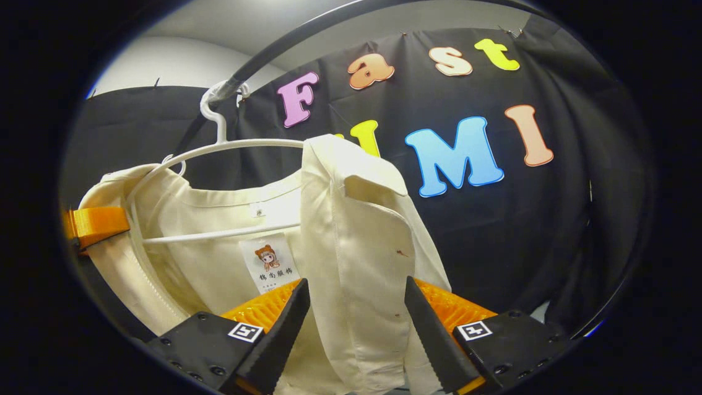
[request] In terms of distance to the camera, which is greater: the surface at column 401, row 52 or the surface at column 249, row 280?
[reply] surface at column 401, row 52
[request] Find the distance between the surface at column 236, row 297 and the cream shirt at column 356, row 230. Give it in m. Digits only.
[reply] 0.161
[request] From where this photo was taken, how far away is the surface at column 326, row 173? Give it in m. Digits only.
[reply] 0.153
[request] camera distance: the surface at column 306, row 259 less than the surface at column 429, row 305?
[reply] no
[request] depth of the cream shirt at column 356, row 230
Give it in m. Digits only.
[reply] 0.151
